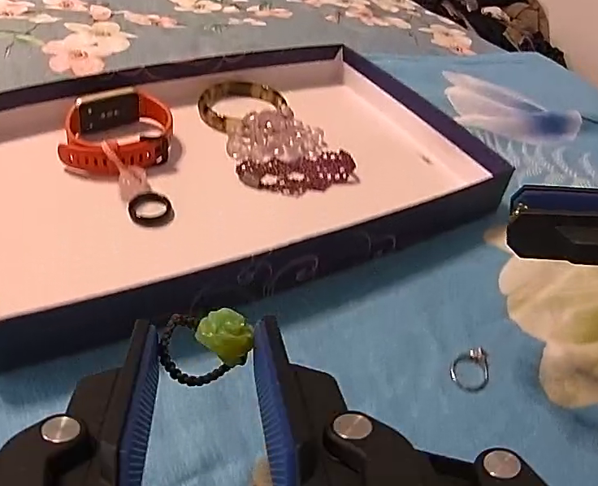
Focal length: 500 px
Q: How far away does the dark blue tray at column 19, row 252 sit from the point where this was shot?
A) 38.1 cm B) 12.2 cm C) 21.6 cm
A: C)
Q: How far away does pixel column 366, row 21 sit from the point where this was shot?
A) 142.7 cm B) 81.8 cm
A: B)
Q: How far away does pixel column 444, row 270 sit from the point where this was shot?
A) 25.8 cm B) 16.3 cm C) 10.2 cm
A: A)
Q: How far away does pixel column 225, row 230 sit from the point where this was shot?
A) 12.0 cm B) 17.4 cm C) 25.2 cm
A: C)
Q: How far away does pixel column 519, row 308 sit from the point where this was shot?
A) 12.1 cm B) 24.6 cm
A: B)
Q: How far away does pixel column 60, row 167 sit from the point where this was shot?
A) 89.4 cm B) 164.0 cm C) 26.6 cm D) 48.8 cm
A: C)
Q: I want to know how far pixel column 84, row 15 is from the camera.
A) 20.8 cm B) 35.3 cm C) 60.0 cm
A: C)
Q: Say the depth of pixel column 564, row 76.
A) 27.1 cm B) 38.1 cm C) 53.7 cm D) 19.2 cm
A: C)
